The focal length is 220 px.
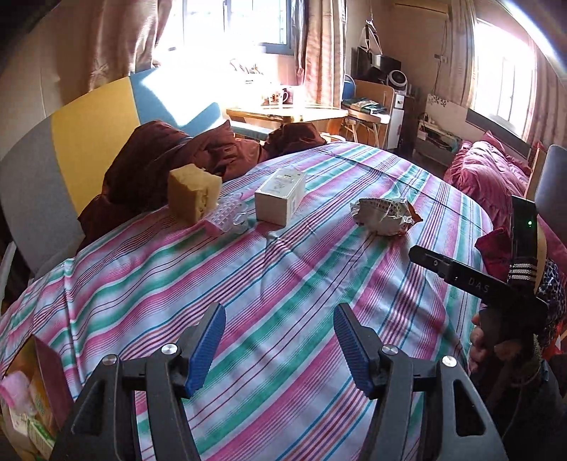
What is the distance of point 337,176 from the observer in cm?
45.2

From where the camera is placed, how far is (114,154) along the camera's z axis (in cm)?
60.4

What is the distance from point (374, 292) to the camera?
237 millimetres

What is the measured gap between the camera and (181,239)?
307 millimetres

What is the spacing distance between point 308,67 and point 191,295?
167.1 centimetres

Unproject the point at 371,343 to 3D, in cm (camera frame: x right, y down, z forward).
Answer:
(3.9, 4.0, 7.9)

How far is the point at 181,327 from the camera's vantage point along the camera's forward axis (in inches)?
8.09

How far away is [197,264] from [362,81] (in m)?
2.315

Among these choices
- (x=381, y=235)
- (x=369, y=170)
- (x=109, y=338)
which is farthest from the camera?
(x=369, y=170)

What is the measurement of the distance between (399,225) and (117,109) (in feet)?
3.195

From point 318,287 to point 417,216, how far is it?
0.672 feet

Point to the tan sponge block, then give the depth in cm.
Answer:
[193, 195], 28.7 cm

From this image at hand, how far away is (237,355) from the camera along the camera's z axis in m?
0.189

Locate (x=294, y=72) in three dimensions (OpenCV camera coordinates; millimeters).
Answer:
(116, -1278, 1207)

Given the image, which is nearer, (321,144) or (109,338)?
(109,338)

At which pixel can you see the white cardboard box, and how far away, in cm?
(280,197), 29.9 cm

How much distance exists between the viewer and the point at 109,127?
544 millimetres

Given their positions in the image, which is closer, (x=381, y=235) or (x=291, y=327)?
(x=291, y=327)

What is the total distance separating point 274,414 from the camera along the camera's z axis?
5.73 inches
